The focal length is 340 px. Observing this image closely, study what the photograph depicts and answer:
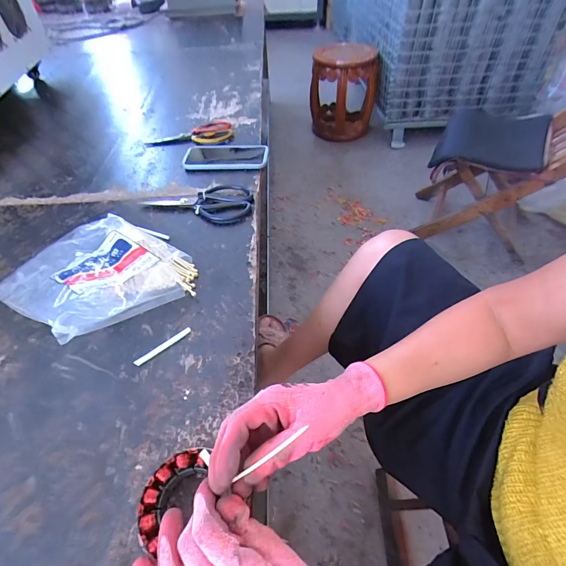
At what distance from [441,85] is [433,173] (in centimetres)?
69.4

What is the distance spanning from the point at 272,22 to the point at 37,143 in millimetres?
2054

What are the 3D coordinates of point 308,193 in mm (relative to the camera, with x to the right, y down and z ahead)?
(113, -391, 1497)

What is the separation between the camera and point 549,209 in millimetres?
1272

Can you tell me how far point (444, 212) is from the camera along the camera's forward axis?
132.6 cm

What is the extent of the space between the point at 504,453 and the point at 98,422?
0.431m

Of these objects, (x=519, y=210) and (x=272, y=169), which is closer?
(x=519, y=210)

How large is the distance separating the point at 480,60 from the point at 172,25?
128.8 centimetres

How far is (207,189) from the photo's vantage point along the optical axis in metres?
0.626

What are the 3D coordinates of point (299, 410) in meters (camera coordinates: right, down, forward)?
(0.014, 0.110, 0.296)

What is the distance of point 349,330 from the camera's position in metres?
0.590

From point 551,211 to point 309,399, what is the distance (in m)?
1.423

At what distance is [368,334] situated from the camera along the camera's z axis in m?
0.552

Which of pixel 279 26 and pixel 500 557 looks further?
pixel 279 26

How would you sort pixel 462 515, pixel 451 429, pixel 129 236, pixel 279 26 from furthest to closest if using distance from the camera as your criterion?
pixel 279 26
pixel 129 236
pixel 451 429
pixel 462 515

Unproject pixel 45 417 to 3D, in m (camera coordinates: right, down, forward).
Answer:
(-0.260, 0.147, 0.375)

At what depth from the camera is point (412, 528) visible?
0.719 m

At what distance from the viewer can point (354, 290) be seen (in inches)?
22.89

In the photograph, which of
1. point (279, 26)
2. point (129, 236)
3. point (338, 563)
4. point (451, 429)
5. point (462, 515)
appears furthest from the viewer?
point (279, 26)

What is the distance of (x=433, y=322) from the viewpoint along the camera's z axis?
0.380 metres

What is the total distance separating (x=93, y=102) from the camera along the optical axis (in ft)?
3.351

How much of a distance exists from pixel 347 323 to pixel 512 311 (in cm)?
28.1

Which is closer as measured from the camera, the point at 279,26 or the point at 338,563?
the point at 338,563
